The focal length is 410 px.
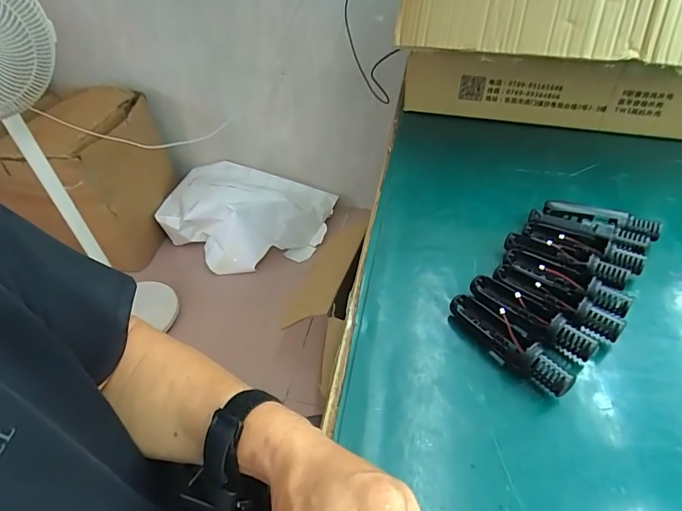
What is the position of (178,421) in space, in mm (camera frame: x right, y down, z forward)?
(-122, 125, 309)

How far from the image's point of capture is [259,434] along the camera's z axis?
280 mm

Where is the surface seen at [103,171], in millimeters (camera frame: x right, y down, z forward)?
(-782, -278, 1354)

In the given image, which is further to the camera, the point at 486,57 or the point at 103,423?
the point at 486,57

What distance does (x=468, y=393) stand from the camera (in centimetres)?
35.9

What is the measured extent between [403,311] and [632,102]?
523 millimetres

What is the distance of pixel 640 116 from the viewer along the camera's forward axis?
64.3 centimetres

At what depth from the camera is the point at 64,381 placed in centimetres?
23.9

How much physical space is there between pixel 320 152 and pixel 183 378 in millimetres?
1553

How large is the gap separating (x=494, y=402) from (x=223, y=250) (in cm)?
132.5

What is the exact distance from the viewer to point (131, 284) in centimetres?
35.0

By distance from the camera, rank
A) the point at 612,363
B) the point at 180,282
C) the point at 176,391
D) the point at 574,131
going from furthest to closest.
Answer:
the point at 180,282, the point at 574,131, the point at 612,363, the point at 176,391

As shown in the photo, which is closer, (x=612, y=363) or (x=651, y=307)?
(x=612, y=363)

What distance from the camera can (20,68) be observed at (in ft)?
2.523

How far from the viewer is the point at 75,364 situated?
0.827ft

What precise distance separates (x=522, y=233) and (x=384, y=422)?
0.921 feet

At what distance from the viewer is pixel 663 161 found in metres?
0.606

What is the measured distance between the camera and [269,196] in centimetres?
161.5

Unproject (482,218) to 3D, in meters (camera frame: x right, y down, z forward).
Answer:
(0.184, -0.048, 0.536)

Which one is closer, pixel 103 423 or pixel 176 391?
pixel 103 423

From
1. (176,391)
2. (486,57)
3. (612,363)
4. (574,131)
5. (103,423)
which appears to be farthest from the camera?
(574,131)

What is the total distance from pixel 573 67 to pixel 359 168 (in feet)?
3.998

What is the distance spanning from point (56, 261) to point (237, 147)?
163.1cm
